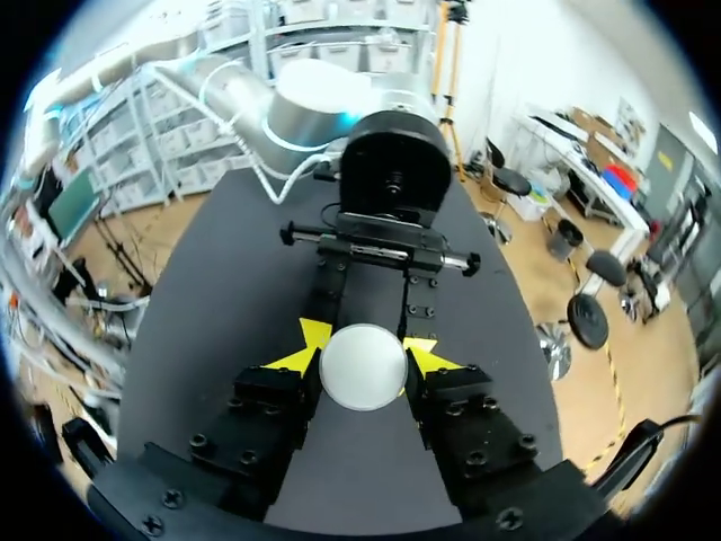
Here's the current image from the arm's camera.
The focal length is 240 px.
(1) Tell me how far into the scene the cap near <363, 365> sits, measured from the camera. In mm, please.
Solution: 88 millimeters.
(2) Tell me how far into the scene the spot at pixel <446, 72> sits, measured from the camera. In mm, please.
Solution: 1381 millimeters.
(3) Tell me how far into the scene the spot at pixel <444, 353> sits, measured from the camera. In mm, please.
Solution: 292 millimeters.
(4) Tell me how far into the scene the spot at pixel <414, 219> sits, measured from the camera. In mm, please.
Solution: 163 millimeters.
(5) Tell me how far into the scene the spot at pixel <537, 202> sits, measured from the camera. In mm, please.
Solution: 1606 millimeters.
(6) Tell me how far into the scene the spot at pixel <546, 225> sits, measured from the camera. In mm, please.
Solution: 1746 millimeters.
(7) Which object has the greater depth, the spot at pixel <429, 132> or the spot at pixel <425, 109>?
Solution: The spot at pixel <425, 109>.
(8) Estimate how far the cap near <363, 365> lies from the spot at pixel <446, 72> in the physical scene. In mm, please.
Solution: 2182 millimeters.
